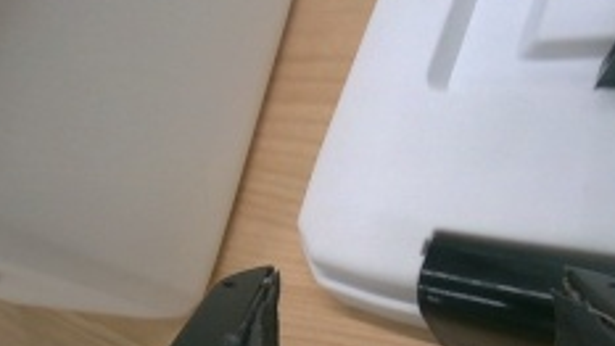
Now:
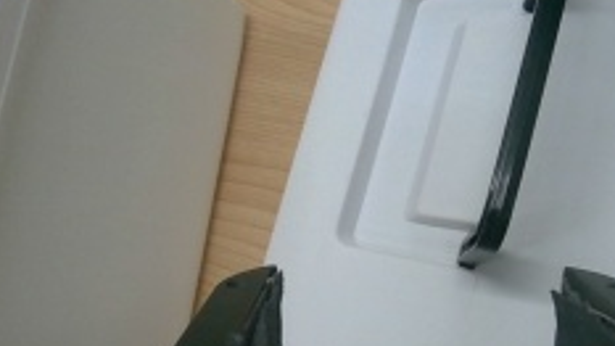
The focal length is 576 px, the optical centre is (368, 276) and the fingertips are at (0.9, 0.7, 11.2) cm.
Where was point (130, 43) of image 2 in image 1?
out of view
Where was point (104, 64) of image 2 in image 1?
out of view
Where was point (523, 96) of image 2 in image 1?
out of view
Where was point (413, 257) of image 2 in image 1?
[533, 88]
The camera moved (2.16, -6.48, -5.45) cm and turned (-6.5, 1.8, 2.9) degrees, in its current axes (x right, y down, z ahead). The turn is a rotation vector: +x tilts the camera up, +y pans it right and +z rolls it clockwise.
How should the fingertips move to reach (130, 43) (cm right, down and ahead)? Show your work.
Match in image 1: out of view, so can't triangulate
Estimated depth ≈ 24.3 cm
Right of the camera = (x - centre x) · depth / focal length = (130 - 368) · 24.3 / 576 = -10.0 cm
Down from the camera = (y - centre y) · depth / focal length = (43 - 276) · 24.3 / 576 = -9.8 cm
From the fingertips = (right, down, depth) - fingertips = (-10.0, -9.8, 24.3) - (0.9, 0.7, 11.2) = (-10.9, -10.5, 13.1) cm
If I closed now, would that point be between the fingertips? no
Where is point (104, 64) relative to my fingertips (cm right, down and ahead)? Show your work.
Match in image 1: out of view, so can't triangulate
Estimated depth ≈ 23.2 cm
Right of the camera = (x - centre x) · depth / focal length = (104 - 368) · 23.2 / 576 = -10.6 cm
Down from the camera = (y - centre y) · depth / focal length = (64 - 276) · 23.2 / 576 = -8.5 cm
From the fingertips = (right, down, depth) - fingertips = (-10.6, -8.5, 23.2) - (0.9, 0.7, 11.2) = (-11.5, -9.2, 12.0) cm
If I closed now, would that point be between the fingertips? no
